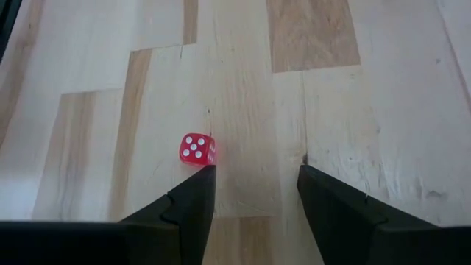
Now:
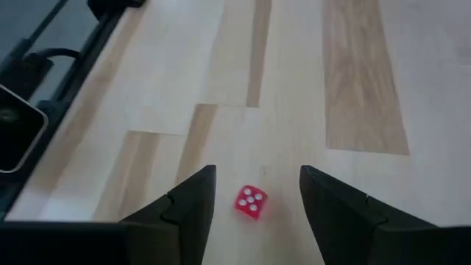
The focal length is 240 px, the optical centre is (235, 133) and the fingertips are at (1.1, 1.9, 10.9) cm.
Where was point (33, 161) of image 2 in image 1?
out of view
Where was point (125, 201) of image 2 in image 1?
[69, 167]
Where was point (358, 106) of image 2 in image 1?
[304, 19]
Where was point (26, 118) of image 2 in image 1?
out of view
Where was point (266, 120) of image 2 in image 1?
[205, 54]
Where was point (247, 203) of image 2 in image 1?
[191, 152]
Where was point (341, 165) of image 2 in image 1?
[289, 90]
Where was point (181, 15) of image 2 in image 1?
out of view
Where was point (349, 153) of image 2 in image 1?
[296, 74]
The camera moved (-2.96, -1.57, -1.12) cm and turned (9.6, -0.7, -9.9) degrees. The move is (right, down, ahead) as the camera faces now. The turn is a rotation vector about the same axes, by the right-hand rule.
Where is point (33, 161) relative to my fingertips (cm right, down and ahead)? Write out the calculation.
Match in image 1: out of view, so can't triangulate
Estimated depth ≈ 15.7 cm
Right of the camera ≈ -13.4 cm
Down from the camera ≈ 1.8 cm
From the fingertips = (right, down, depth) − fingertips = (-13.4, 1.8, 15.7) − (1.1, 1.9, 10.9) = (-14.5, -0.1, 4.8) cm
Between the fingers? no
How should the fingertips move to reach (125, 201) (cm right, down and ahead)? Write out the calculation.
Match in image 1: (69, 167)
Lens distortion: small
Corrected for the turn = (69, 167) rotated by (-9.6, 0.7, 9.9) degrees = (62, 179)
Disparity in x = 62 − 125 = -63 px
Pixels from centre = 62 − 235 = -173 px
Depth = (focal length × move right − pixels from centre × move ahead) / disparity = (240 × (-2.96) − (-173) × (-1.12)) / (-63) = (-710.4 − 193.76) / (-63) = -904.16 / (-63) = 14.4 cm
Right of the camera = (x − centre x) × depth / focal length = (125 − 235) × 14.4 / 240 = -6.6 cm
Down from the camera = (y − centre y) × depth / focal length = (201 − 133) × 14.4 / 240 = 4.1 cm
From the fingertips = (right, down, depth) − fingertips = (-6.6, 4.1, 14.4) − (1.1, 1.9, 10.9) = (-7.7, 2.2, 3.5) cm
Between the fingers? no
